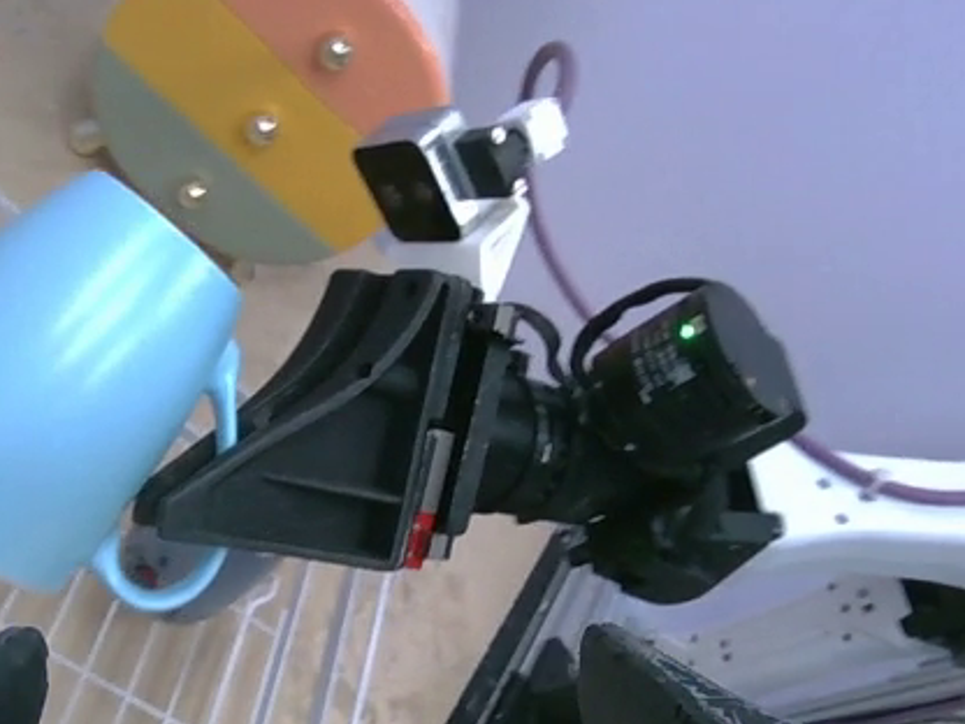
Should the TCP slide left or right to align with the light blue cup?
Left
